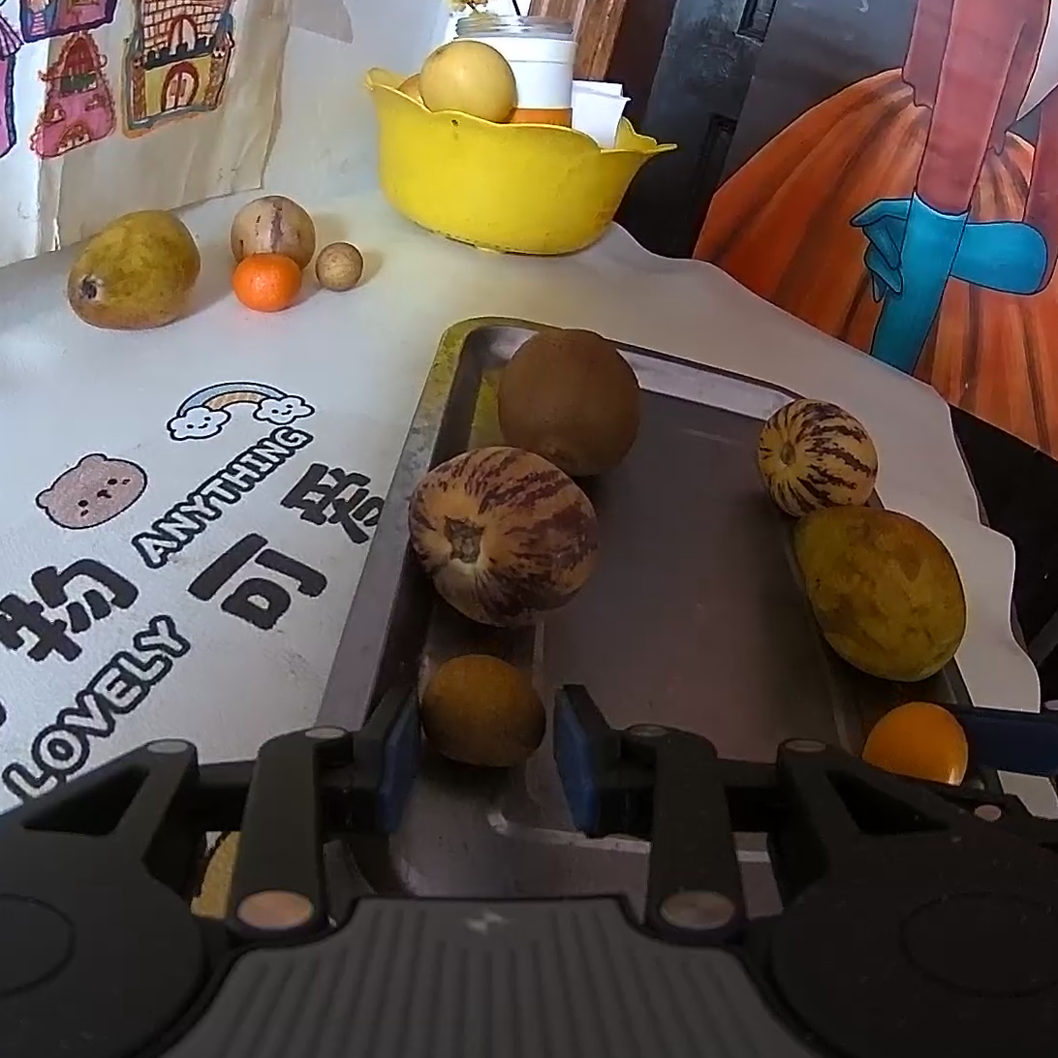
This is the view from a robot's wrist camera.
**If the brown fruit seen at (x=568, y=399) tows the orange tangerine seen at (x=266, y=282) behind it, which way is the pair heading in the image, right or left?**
Right.

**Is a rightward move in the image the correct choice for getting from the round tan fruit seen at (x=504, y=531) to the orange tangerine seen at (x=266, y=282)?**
No.

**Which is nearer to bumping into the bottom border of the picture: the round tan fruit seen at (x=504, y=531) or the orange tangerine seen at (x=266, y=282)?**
The round tan fruit.

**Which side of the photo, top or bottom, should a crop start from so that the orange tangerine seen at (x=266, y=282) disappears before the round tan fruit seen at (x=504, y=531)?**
Top.

